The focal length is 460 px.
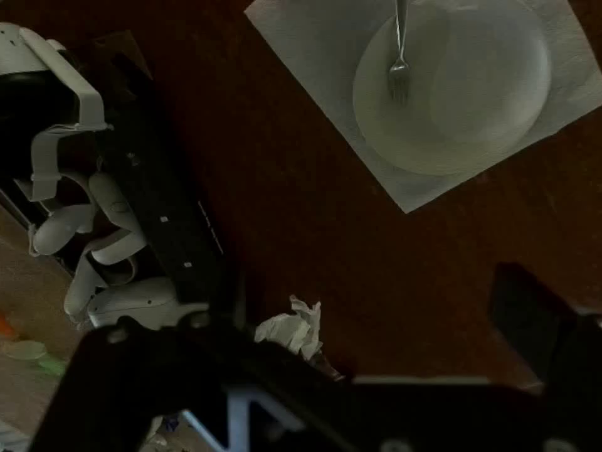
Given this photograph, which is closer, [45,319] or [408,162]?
[408,162]

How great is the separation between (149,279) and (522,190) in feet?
1.89

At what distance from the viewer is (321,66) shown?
22.15 inches

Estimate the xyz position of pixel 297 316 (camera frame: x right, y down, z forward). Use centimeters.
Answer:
(-0.7, 15.9, 81.2)

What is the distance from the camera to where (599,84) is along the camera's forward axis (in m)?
0.55

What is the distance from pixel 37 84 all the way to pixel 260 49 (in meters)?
0.26

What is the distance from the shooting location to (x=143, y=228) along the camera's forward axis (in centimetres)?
65.0

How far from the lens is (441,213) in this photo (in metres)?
0.67

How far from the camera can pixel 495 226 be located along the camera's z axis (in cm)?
68.2

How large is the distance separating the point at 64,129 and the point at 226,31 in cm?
22.3

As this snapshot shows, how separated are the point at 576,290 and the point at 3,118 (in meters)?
0.84

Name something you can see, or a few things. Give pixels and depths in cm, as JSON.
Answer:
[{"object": "round white plate", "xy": [486, 101], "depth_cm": 56.5}, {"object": "slim silver metal fork", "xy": [401, 62], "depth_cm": 54.2}]

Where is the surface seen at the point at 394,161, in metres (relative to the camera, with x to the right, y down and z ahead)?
(0.120, -0.084, 0.604)

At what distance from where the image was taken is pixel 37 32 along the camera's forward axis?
0.57 m

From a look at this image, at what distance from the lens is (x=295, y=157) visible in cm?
64.0

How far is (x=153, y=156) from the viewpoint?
579 millimetres

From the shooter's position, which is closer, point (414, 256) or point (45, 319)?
point (414, 256)

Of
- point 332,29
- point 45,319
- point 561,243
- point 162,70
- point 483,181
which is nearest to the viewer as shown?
point 332,29
